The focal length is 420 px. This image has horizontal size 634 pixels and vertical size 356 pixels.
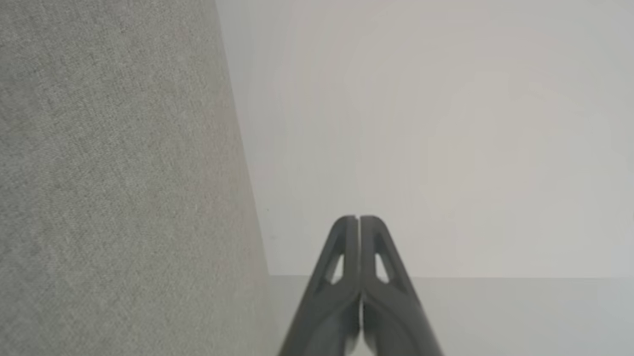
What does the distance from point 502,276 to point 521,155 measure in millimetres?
281

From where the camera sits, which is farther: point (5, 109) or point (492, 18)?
point (492, 18)

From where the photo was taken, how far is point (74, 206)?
0.654ft

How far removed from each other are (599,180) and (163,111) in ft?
2.280

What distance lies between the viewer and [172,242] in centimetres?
29.1

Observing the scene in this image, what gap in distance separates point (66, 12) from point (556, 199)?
0.740 metres

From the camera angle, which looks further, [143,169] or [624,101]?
[624,101]

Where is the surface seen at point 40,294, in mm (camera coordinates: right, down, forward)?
(-112, 47, 183)

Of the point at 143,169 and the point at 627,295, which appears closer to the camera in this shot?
the point at 143,169

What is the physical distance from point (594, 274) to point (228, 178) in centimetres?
75.2

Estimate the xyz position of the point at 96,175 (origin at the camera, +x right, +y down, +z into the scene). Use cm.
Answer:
(-10.5, -0.2, 21.3)

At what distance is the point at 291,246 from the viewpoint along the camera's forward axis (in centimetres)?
82.9

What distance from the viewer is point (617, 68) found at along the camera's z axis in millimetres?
557

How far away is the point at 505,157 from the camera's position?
2.175 feet

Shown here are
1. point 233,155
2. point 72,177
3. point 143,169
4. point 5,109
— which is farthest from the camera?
point 233,155

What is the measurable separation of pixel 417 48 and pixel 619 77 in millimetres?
306

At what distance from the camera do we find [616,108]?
1.936 feet

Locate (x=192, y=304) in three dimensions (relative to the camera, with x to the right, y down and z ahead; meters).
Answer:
(-0.091, 0.093, 0.323)

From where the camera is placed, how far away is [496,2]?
1.753ft

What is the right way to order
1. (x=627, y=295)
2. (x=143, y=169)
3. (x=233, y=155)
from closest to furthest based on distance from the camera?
(x=143, y=169), (x=233, y=155), (x=627, y=295)

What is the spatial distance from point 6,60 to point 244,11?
1.529 feet

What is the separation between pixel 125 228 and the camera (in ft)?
0.779

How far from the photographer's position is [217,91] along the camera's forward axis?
39.1cm
